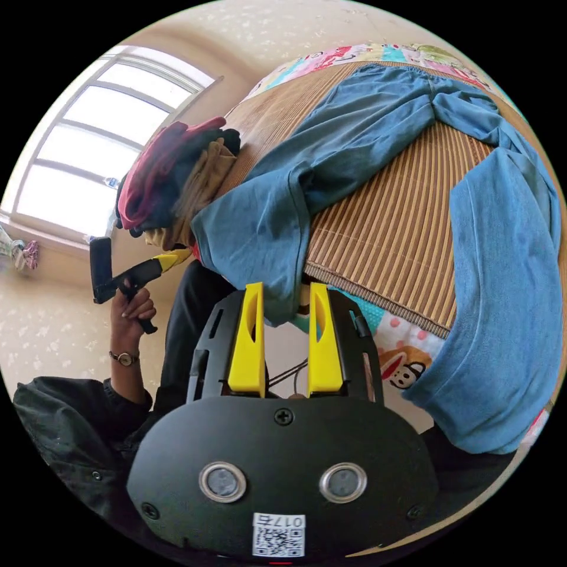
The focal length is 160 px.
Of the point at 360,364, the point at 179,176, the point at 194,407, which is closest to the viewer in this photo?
the point at 194,407

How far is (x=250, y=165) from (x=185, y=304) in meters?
0.34

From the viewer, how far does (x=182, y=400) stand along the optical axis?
0.769 feet

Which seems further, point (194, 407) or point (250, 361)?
point (250, 361)

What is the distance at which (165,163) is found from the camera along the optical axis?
0.752 feet

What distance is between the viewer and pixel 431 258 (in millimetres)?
115

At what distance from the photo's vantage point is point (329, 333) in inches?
3.13

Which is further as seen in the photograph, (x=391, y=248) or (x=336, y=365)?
(x=391, y=248)

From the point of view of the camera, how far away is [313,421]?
42 millimetres

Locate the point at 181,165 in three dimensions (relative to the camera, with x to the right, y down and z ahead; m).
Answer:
(-0.226, -0.268, 0.260)

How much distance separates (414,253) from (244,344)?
15.9cm

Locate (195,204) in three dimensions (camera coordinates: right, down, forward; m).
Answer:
(-0.215, -0.201, 0.335)

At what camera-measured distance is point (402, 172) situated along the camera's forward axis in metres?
0.13

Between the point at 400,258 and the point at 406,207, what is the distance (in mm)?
56

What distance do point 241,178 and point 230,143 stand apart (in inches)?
6.31

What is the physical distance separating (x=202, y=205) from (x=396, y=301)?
0.43 metres

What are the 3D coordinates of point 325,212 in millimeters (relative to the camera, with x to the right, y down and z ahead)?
(48, -88, 178)

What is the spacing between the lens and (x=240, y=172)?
31.9 centimetres

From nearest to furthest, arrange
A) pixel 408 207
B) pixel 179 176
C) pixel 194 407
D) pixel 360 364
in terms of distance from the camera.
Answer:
1. pixel 194 407
2. pixel 360 364
3. pixel 408 207
4. pixel 179 176

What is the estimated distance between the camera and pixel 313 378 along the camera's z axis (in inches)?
2.42

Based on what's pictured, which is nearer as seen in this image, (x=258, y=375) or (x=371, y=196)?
(x=258, y=375)

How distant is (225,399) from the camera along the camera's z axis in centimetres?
4.8

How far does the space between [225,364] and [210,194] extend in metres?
0.42
